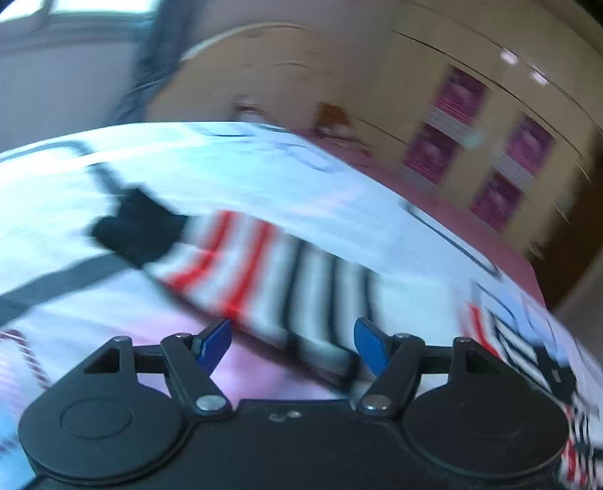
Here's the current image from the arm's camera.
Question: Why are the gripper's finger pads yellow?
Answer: They're blue, not yellow.

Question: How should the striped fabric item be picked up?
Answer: Pinch the soft fabric near its middle and lift it gently.

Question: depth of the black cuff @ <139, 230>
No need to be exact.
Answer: about 0.19 m

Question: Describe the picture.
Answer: A black gripper faces a striped fabric item on a patterned sheet, with pink posters on tan cabinets behind.

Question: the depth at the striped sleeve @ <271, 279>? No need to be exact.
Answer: about 0.21 m

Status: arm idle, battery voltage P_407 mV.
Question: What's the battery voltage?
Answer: P_407 mV

